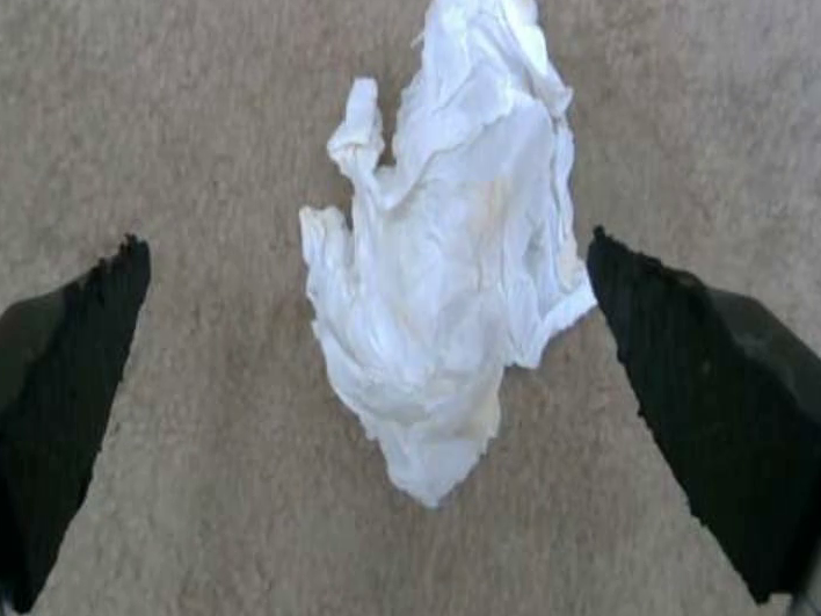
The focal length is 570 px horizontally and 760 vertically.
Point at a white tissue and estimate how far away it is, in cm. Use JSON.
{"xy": [456, 277], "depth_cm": 15.2}
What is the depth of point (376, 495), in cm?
17.3
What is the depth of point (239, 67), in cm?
19.8
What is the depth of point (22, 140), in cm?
19.2
